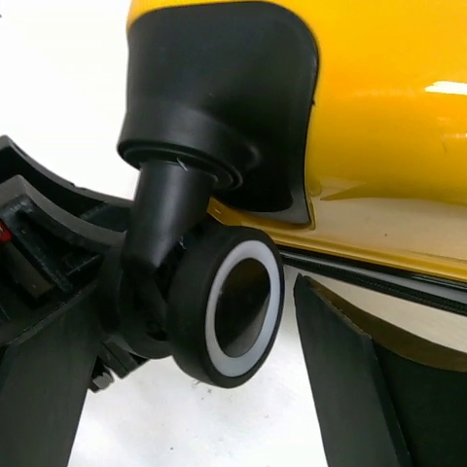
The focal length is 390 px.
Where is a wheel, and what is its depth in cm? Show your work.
Position in the image: (227, 291)
Opposite edges: (213, 384), (237, 227)
Span in the image = sqrt((237 - 213)^2 + (384 - 227)^2) = 159 px
Physical span ≈ 5.4 cm
Distance from the camera = focal length * physical span / span in the image = 390 * 5.4 / 159 = 13.2 cm
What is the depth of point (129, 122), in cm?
12.3
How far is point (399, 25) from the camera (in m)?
0.096
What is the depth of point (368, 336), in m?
0.087
